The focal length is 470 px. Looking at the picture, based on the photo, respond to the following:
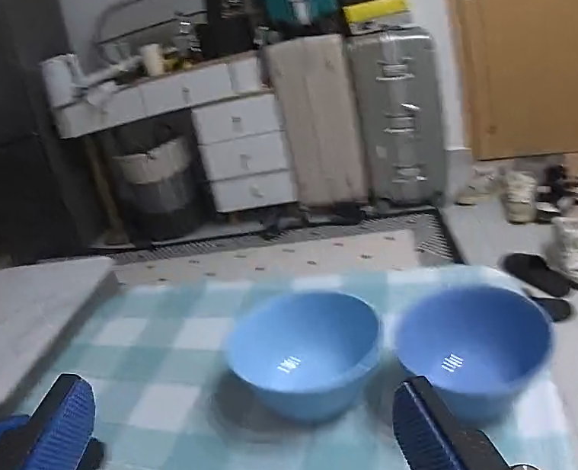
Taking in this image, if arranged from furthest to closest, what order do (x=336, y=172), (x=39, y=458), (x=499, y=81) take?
(x=499, y=81), (x=336, y=172), (x=39, y=458)

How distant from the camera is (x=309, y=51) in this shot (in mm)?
1673

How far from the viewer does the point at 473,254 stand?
152.4 centimetres

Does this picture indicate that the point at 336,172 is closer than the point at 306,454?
No

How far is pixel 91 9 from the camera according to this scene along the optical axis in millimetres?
2065

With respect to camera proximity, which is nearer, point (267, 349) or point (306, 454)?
point (306, 454)

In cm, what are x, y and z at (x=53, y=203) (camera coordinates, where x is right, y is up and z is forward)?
(-111.6, 16.2, 203.2)

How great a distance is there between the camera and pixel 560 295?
48.30 inches

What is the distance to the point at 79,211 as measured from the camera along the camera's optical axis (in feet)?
6.955

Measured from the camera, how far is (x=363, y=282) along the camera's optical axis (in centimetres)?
70.6

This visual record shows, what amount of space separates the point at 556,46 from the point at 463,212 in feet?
3.622

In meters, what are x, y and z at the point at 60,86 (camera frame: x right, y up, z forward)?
(-1.004, 0.683, 1.842)

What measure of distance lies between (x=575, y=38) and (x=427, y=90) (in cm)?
108.4

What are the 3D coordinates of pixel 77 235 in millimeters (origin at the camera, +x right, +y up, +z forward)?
(-1020, 5, 2103)

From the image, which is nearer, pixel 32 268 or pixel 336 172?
pixel 32 268

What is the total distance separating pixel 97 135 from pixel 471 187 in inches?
68.40

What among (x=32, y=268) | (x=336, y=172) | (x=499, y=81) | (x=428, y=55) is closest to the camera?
(x=32, y=268)

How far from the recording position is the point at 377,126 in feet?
5.814

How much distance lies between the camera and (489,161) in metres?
2.257

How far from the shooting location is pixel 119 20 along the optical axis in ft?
6.710

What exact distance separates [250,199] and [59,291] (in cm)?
105.9

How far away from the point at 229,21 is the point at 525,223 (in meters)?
1.382

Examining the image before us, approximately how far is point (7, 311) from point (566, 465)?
1.194m
